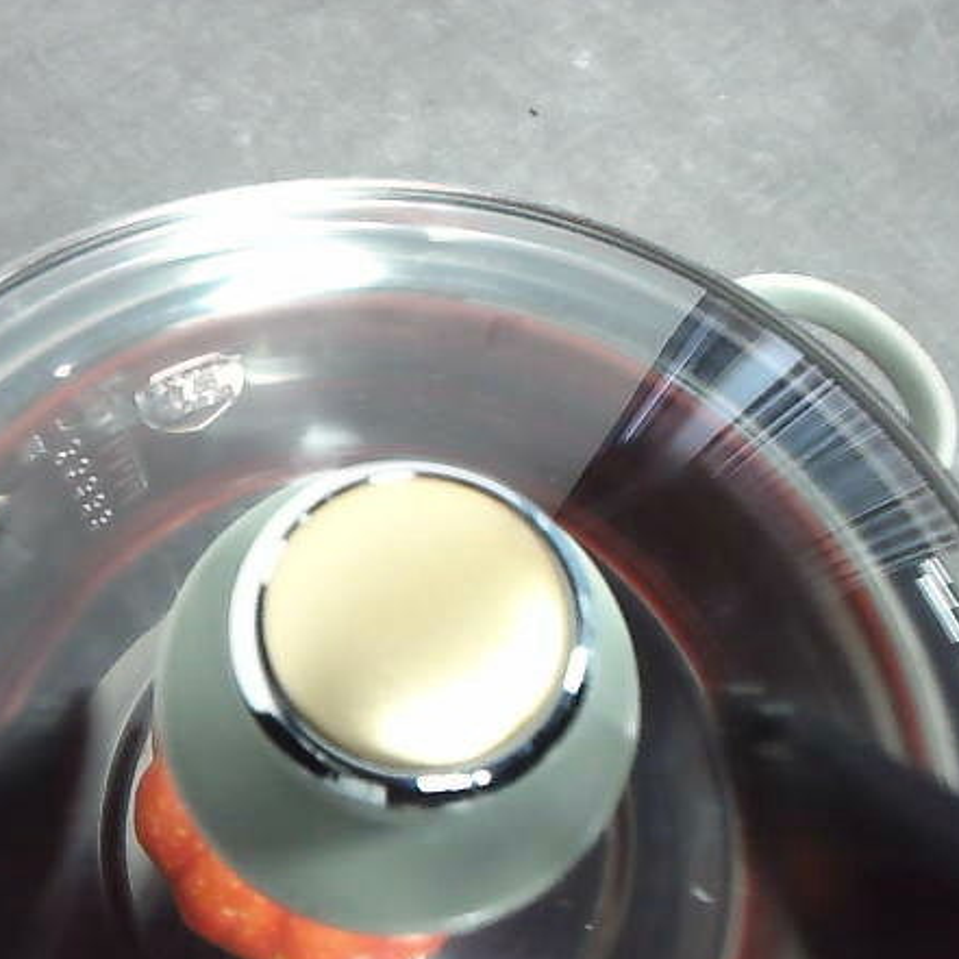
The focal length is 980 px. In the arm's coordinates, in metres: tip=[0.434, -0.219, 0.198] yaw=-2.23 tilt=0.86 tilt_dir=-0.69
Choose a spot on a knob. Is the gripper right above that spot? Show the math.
Knob: at (416, 688)
Spot straight below the gripper: (408, 714)
Gap right in the image ≈ 0.001 m
Gap up in the image ≈ -0.001 m
Image right, in the arm's axes = (cos(yaw), sin(yaw)) = (cos(-2.23), sin(-2.23)) = (-0.612, -0.790)
Image up, in the arm's axes = (-sin(yaw), cos(yaw)) = (0.790, -0.612)
Move = gap right · image right + gap up · image up = 0.001 · (-0.612, -0.790) + (-0.001) · (0.790, -0.612) = (-0.001, 0.000) m
New position = tip + move = (0.434, -0.219) + (-0.001, 0.000) = (0.433, -0.219) m
Distance to move = √((-0.001)² + 0.000²) = 0.001 m
Lined up (within 0.02 m)? 0.001 < 0.02, so yes
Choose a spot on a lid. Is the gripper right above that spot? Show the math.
Lid: at (27, 470)
Spot straight below the gripper: (408, 714)
Gap right in the image ≈ -0.076 m
Gap up in the image ≈ 0.065 m
Image right, in the arm's axes = (cos(yaw), sin(yaw)) = (cos(-2.23), sin(-2.23)) = (-0.612, -0.790)
Image up, in the arm's axes = (-sin(yaw), cos(yaw)) = (0.790, -0.612)
Move = gap right · image right + gap up · image up = -0.076 · (-0.612, -0.790) + 0.065 · (0.790, -0.612) = (0.098, 0.020) m
New position = tip + move = (0.434, -0.219) + (0.098, 0.020) = (0.532, -0.199) m
Distance to move = √(0.098² + 0.020²) = 0.100 m
Lined up (within 0.02 m)? 0.100 ≥ 0.02, so no
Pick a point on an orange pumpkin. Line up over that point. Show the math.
Orange pumpkin: at (253, 923)
Spot straight below the gripper: (408, 714)
Gap right in the image ≈ -0.011 m
Gap up in the image ≈ -0.034 m
Image right, in the arm's axes = (cos(yaw), sin(yaw)) = (cos(-2.23), sin(-2.23)) = (-0.612, -0.790)
Image up, in the arm's axes = (-sin(yaw), cos(yaw)) = (0.790, -0.612)
Move = gap right · image right + gap up · image up = -0.011 · (-0.612, -0.790) + (-0.034) · (0.790, -0.612) = (-0.020, 0.029) m
New position = tip + move = (0.434, -0.219) + (-0.020, 0.029) = (0.414, -0.190) m
Distance to move = √((-0.020)² + 0.029²) = 0.035 m
Lined up already (within 0.02 m)? 0.035 ≥ 0.02, so no
